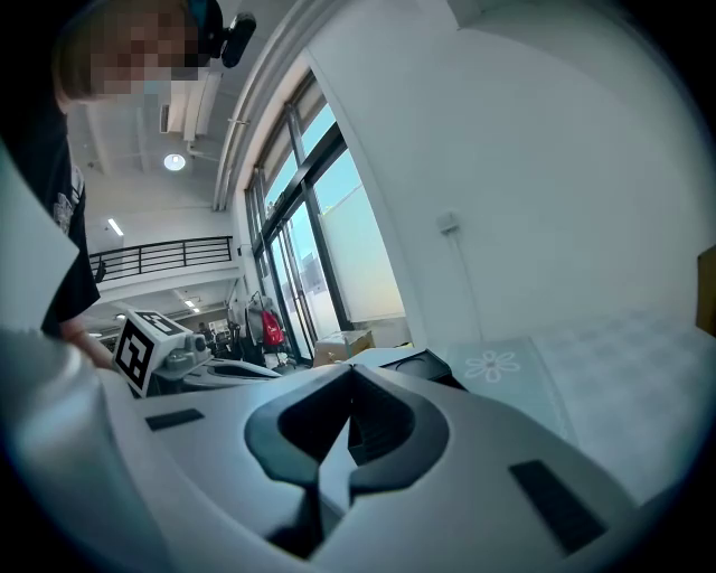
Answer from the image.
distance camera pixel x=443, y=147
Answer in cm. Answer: 64 centimeters
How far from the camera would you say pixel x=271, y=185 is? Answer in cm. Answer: 283 centimeters
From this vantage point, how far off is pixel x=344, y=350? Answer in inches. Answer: 47 inches
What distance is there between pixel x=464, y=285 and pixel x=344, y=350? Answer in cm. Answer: 90 centimeters
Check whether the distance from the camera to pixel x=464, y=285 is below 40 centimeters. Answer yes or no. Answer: No
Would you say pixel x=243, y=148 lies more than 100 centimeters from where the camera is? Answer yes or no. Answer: Yes
